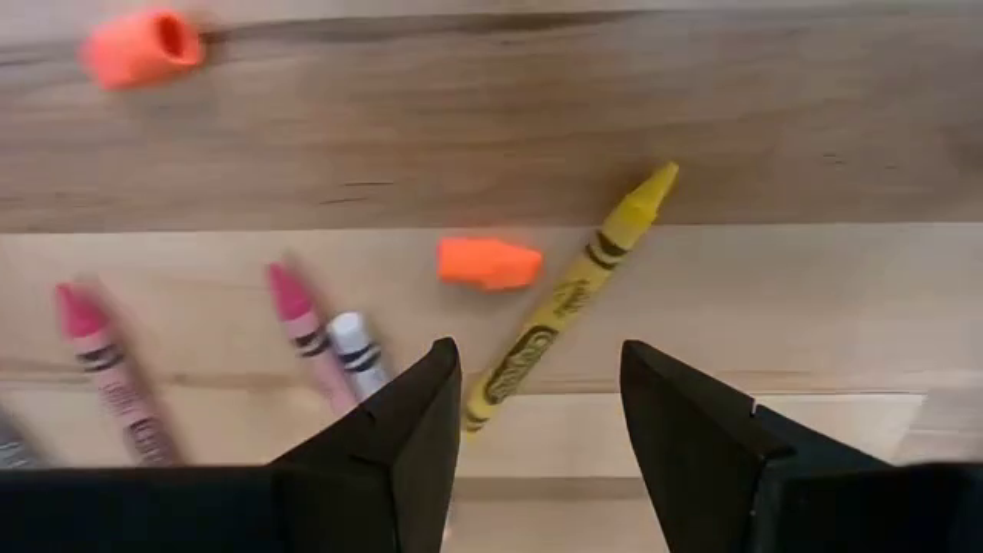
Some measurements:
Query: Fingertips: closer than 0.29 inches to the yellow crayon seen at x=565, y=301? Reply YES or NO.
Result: NO
